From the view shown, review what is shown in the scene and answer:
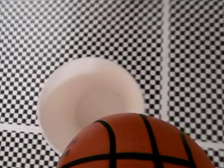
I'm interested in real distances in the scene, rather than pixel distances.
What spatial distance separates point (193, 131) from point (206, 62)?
98 millimetres

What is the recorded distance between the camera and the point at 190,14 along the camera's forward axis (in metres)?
0.26

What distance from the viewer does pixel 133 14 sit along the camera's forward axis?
259 mm

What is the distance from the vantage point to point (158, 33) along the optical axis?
25.6 cm

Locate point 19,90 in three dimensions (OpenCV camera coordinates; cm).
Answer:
(-13.7, 0.9, 24.6)

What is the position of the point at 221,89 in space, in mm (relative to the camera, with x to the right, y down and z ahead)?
(153, 7, 246)

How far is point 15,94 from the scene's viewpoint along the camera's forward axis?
245mm

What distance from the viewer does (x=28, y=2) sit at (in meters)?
0.27

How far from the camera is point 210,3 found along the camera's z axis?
0.26 m

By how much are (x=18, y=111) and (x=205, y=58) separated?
0.919 feet

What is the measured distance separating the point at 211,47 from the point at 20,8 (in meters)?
0.29

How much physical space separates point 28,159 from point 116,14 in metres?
0.25

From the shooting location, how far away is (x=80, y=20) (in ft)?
0.85

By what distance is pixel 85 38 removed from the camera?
0.839 ft
